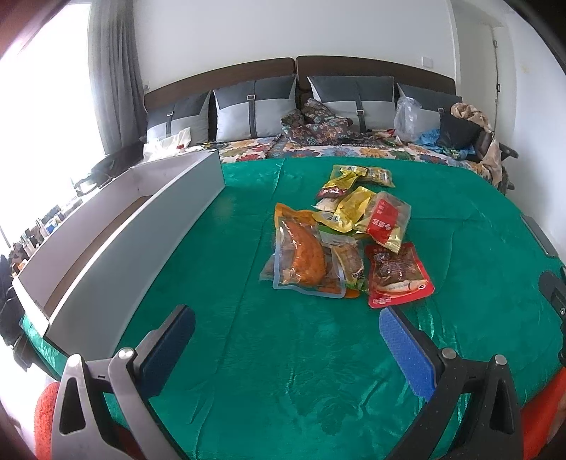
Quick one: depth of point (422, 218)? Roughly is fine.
about 0.4m
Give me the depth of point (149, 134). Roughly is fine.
about 1.3m
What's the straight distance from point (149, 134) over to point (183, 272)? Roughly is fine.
about 1.6m
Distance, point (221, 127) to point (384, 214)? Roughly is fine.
about 1.4m
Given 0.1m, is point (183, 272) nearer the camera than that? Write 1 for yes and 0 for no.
0
